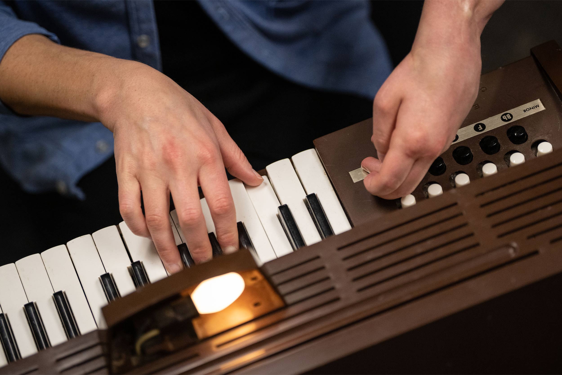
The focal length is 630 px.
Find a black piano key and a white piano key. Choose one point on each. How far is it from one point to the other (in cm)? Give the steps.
Black piano key: at (65, 314), depth ≈ 50.8 cm
White piano key: at (41, 295), depth ≈ 51.8 cm
Difference in the image plane ≈ 2.7 cm
Depth difference = 51.8 − 50.8 = 1.0 cm
Total distance = √(difference in the image plane² + depth difference²) = √(2.7² + 1.0²) = 2.9 cm
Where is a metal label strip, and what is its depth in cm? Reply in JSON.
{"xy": [479, 127], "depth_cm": 52.2}
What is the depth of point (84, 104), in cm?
56.2
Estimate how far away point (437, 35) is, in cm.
48.7
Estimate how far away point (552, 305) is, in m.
0.407
